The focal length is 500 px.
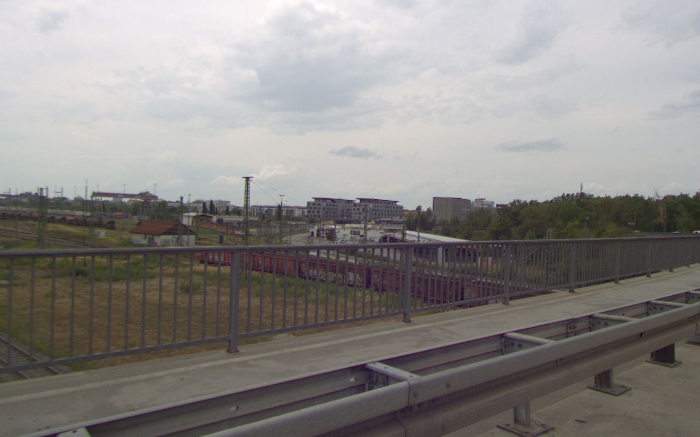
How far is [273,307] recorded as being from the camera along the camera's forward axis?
5153 cm

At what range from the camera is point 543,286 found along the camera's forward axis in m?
8.68

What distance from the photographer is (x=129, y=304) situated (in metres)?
50.8

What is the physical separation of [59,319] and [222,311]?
1325 cm

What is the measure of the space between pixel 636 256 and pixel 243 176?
61828 millimetres

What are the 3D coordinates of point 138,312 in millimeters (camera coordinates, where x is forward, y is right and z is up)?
(47193, -19480, -8374)

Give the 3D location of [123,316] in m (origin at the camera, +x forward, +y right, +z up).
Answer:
(45.47, -20.06, -8.41)

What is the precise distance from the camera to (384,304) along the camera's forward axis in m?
53.5

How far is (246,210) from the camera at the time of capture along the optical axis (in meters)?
69.1

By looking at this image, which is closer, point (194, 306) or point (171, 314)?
point (171, 314)

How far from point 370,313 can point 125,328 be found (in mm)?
21661

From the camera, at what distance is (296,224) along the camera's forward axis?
250 feet

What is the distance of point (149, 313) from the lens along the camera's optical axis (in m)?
46.9

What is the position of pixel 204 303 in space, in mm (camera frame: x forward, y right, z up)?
(52834, -15016, -8429)

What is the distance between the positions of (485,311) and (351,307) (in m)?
13.7

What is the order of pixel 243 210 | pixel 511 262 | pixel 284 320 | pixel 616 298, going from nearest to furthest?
1. pixel 511 262
2. pixel 616 298
3. pixel 284 320
4. pixel 243 210

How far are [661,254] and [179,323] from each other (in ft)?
126

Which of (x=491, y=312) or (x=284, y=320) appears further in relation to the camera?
(x=491, y=312)

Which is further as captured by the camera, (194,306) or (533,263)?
(194,306)

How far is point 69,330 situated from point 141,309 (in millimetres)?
9041

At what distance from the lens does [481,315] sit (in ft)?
158

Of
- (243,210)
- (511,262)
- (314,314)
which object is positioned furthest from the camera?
(243,210)

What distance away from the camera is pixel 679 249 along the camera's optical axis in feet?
47.7
